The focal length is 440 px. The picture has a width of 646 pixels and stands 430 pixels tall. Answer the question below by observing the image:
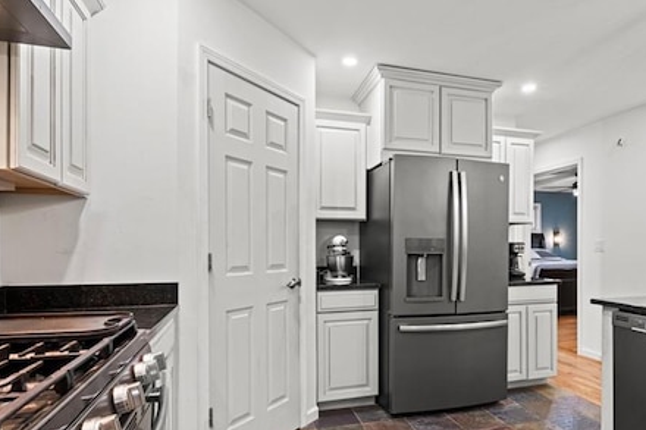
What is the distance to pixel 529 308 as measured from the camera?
3366 mm

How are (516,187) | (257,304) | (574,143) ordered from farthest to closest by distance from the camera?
(574,143) → (516,187) → (257,304)

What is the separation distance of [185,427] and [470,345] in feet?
6.23

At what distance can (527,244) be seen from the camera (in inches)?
162

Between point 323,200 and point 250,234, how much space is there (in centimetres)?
97

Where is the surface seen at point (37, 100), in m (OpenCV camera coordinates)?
(-0.84, -0.33, 1.45)

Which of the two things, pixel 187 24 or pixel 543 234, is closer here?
pixel 187 24

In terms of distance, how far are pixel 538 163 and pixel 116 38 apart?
16.4 feet

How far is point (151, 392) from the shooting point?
4.12 ft

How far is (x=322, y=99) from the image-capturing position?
3966 millimetres

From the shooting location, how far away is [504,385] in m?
3.06

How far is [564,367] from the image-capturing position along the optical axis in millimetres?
3952

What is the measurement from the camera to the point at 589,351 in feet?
13.9

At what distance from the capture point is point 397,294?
2923 millimetres

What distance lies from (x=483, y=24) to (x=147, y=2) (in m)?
1.82

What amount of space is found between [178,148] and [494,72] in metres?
2.47

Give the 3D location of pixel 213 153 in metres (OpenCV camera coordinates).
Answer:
(-0.52, -0.29, 2.25)

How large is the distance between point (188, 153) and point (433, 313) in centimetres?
185

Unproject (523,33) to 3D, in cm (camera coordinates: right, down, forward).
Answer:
(126, -114, 273)

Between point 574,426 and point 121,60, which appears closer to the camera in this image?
point 121,60

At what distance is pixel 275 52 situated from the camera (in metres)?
2.75

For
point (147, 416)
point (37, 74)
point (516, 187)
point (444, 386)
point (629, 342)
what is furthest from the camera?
point (516, 187)

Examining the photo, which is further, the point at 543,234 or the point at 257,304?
the point at 543,234
